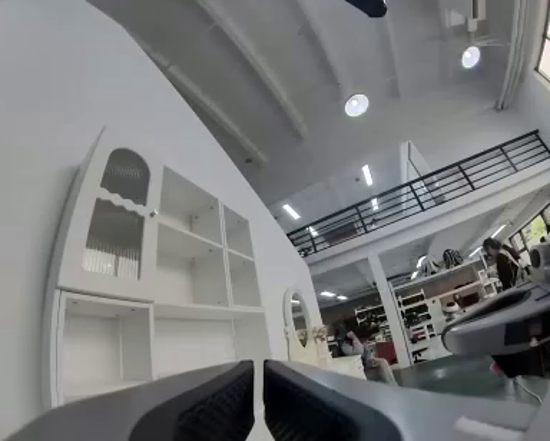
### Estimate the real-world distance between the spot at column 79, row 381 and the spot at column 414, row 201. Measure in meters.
About 5.86 m.

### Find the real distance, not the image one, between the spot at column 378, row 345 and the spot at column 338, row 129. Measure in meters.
I'd say 5.57 m.

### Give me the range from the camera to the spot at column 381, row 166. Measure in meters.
The depth is 5.92 m.

